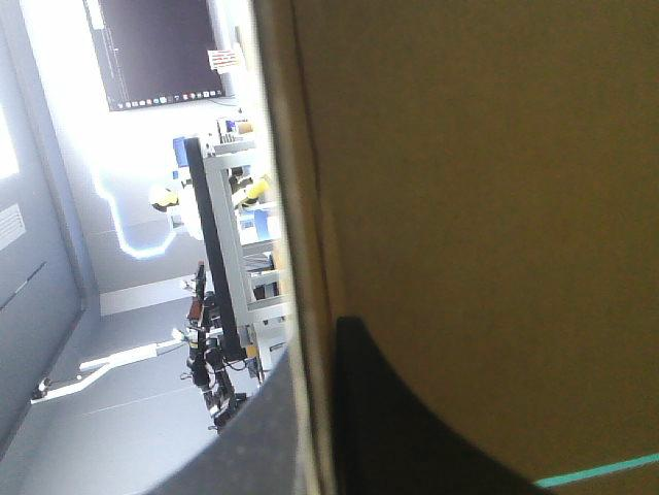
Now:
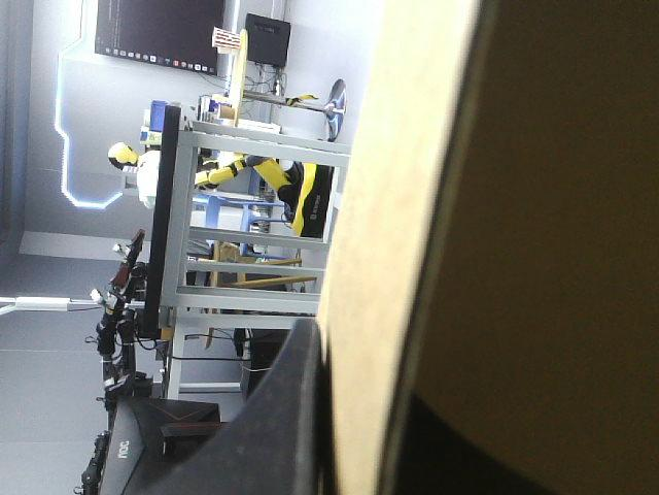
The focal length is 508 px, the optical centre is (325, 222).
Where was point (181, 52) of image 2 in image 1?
[186, 84]
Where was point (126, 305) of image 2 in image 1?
[207, 335]
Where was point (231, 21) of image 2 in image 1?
[221, 39]
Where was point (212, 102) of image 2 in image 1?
[228, 122]
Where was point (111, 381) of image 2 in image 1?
[215, 408]
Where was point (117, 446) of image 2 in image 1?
hidden
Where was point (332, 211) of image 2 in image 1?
hidden
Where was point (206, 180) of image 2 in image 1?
[245, 198]
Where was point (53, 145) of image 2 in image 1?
[100, 209]
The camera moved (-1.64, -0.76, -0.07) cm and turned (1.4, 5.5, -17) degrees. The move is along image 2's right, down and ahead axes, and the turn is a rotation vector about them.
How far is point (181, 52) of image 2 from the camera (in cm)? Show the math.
Match in image 1: (186, 84)
Lens distortion: small
With the camera's turn undone = (186, 84) rotated by (-1.4, -5.5, 17) degrees = (180, 51)
Parallax in x = 180 - 181 = -1 px, too small to triangulate
Depth by eye: about 600.7 cm
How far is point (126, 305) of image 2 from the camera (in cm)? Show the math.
Match in image 1: (207, 335)
Lens distortion: small
With the camera's turn undone = (207, 335) rotated by (-1.4, -5.5, 17) degrees = (123, 303)
Parallax in x = 123 - 126 = -3 px, too small to triangulate
Depth by eye: about 209.2 cm
